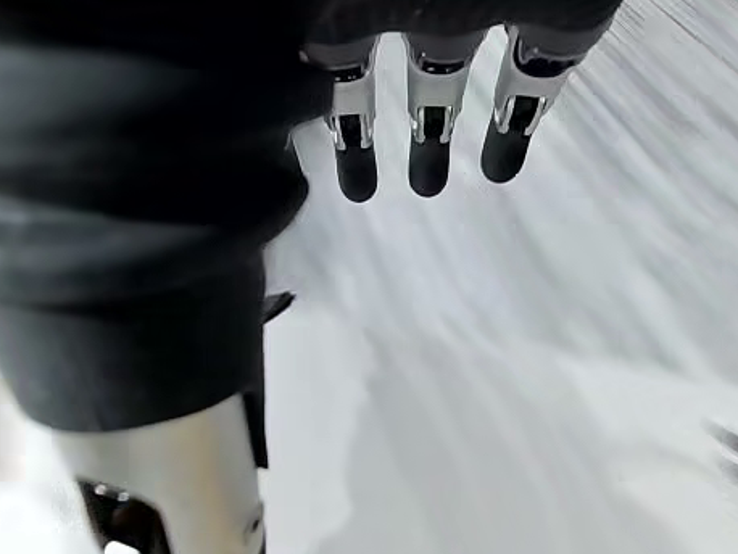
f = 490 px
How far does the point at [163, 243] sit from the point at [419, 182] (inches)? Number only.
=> 6.4
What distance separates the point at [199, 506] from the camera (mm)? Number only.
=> 73
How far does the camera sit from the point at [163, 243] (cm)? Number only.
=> 5.2
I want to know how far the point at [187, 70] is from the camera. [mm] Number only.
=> 47
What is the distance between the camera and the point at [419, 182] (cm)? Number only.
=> 20.5
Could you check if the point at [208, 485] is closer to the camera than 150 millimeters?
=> Yep.
